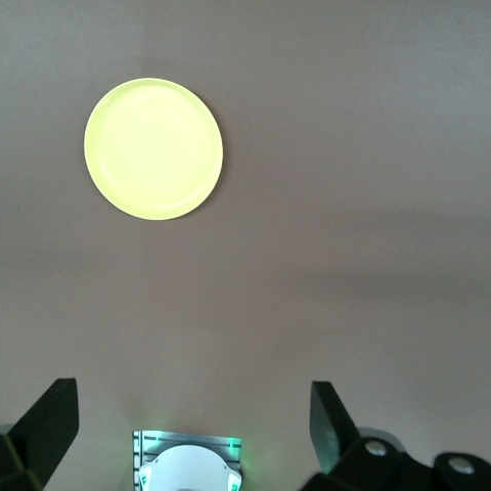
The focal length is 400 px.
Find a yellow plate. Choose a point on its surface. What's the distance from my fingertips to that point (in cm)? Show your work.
Where the fingertips would meet: pixel (198, 391), depth ≈ 16.4 cm
Yellow plate: pixel (152, 142), depth ≈ 53.9 cm
Forward = object depth − fingertip depth = 53.9 − 16.4 = 37.5 cm
Right of the fingertips ≈ -8.7 cm
Down from the fingertips ≈ -20.2 cm
Distance = √(forward² + right² + down²) = √(37.5² + (-8.7)² + (-20.2)²) = 43.5 cm
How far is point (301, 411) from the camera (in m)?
0.686
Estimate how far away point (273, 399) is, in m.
0.679
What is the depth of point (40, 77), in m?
0.518
